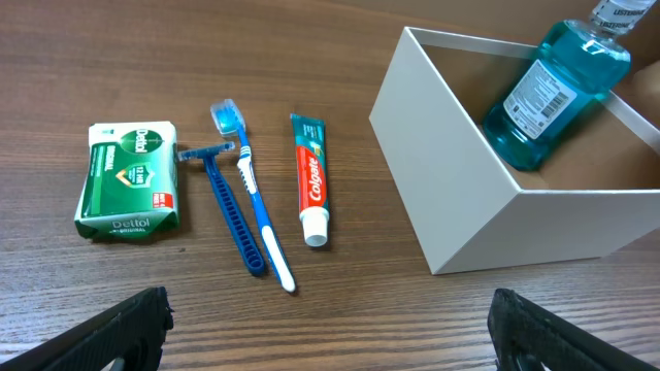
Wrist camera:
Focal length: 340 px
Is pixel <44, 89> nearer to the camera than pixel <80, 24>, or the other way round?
pixel <44, 89>
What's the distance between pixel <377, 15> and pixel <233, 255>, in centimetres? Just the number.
47.8
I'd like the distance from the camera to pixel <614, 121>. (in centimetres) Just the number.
29.2
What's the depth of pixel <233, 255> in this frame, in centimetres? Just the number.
22.9
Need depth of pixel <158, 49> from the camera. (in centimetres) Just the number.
35.9
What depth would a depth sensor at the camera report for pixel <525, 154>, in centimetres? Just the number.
34.7
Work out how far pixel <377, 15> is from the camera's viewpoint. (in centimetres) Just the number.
54.7
